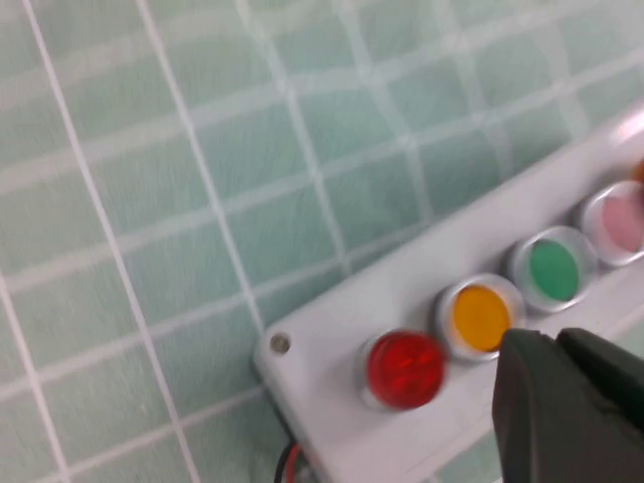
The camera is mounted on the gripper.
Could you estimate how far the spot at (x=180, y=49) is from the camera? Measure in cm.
27.9 cm
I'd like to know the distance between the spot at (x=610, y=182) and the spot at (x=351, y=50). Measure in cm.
13.5 cm
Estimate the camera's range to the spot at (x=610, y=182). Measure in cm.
23.6 cm
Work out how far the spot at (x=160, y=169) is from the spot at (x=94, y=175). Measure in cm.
2.8 cm
